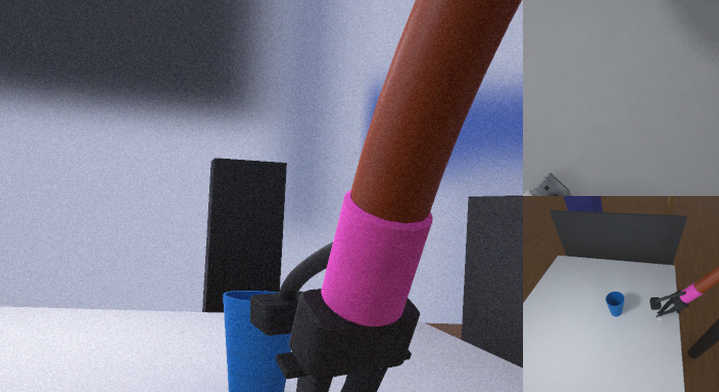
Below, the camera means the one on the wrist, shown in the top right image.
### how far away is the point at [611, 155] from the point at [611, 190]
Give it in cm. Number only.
1.6

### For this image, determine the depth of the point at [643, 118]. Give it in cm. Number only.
11.6

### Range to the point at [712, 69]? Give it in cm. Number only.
13.3

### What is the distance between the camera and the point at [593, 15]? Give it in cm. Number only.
11.5

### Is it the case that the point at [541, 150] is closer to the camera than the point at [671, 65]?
yep

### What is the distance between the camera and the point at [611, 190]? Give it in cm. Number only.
10.6

